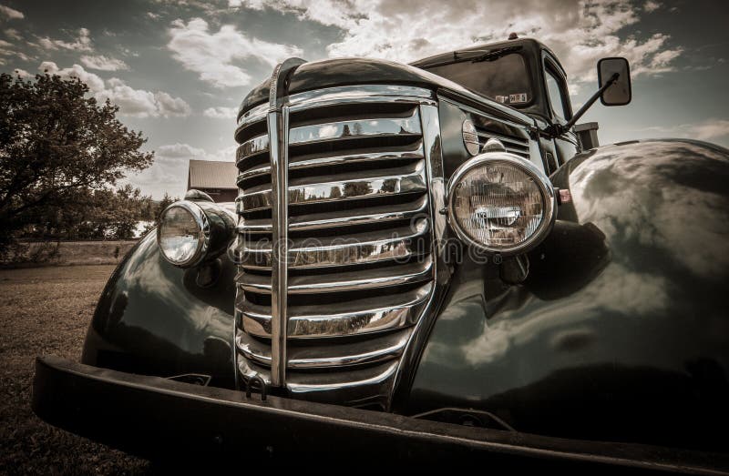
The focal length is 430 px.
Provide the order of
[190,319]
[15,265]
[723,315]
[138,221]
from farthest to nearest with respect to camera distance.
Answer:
[138,221] > [15,265] > [190,319] > [723,315]

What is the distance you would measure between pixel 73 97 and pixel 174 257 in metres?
23.1

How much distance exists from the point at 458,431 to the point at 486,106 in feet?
5.62

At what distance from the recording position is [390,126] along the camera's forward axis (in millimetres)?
1632

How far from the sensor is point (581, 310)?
51.9 inches

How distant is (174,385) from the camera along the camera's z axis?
1.44 meters

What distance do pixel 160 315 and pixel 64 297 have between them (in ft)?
28.8

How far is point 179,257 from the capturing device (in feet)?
6.68

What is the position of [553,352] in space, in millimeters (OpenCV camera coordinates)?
(566, 344, 1289)

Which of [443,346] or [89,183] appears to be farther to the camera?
[89,183]

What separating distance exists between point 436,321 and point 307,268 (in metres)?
0.50

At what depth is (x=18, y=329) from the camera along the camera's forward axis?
230 inches

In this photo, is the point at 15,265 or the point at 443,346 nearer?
the point at 443,346

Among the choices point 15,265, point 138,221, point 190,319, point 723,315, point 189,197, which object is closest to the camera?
point 723,315

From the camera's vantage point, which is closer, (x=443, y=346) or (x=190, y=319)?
(x=443, y=346)

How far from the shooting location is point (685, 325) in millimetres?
1198

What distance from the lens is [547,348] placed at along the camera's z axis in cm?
130

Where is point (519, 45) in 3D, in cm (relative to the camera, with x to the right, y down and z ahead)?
(121, -150, 334)

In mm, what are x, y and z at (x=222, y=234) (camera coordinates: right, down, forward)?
(-700, -18, 2129)

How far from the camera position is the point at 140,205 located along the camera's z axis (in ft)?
82.1

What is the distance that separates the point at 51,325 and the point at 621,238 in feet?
23.2

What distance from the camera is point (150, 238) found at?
2447 mm

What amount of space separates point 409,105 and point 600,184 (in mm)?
783
